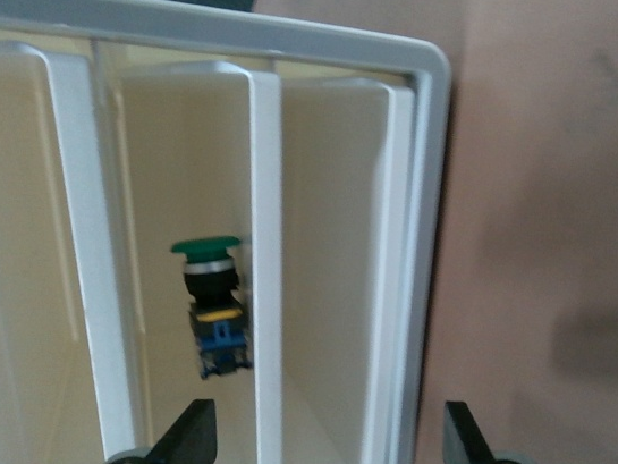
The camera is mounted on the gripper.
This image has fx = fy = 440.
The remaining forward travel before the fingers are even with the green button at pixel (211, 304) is 9.5 centimeters.
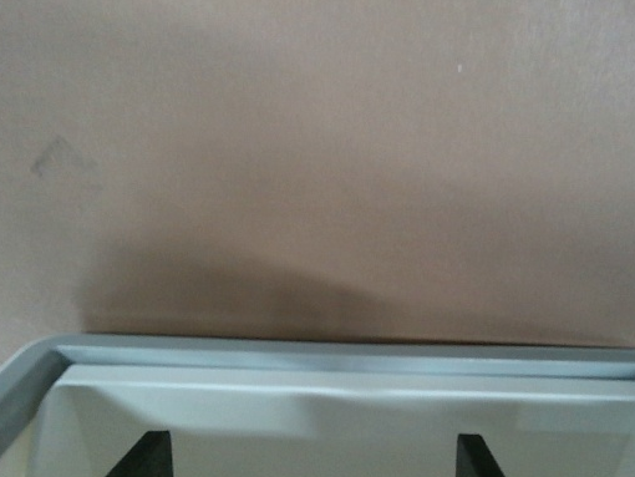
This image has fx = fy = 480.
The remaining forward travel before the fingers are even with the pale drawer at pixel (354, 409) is 4.0 centimeters.
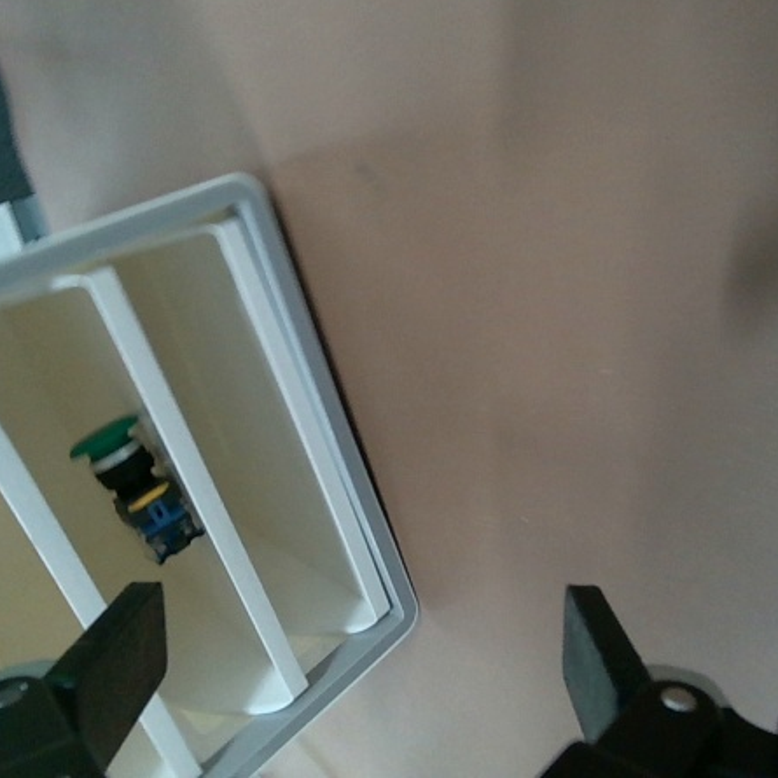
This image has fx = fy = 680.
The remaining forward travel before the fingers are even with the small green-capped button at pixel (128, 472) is 20.5 centimeters.
